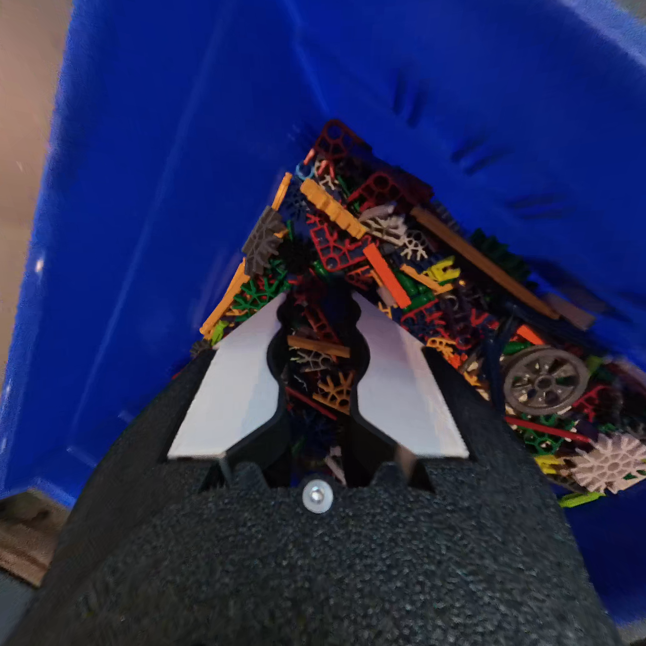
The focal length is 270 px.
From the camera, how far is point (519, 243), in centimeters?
10.6

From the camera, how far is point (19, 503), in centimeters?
180.7

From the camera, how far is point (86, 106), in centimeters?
5.5

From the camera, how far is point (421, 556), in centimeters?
4.4

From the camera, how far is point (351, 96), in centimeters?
9.4

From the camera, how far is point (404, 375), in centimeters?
8.3

